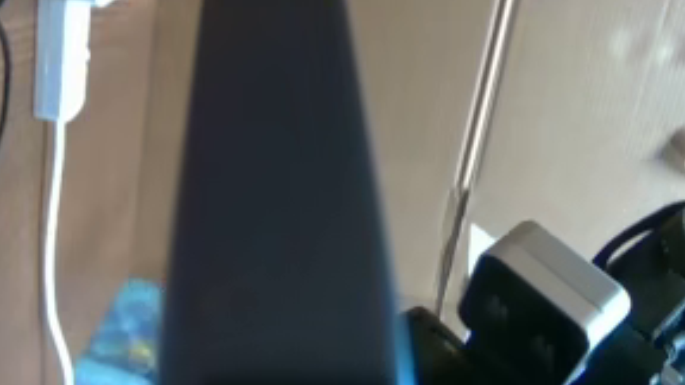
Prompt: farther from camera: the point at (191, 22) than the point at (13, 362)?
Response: Yep.

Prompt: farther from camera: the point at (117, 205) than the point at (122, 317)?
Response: Nope.

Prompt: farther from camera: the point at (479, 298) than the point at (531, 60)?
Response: Nope.

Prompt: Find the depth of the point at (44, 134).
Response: ~0.630 meters.

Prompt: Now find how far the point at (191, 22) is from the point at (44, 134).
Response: ~0.393 meters.

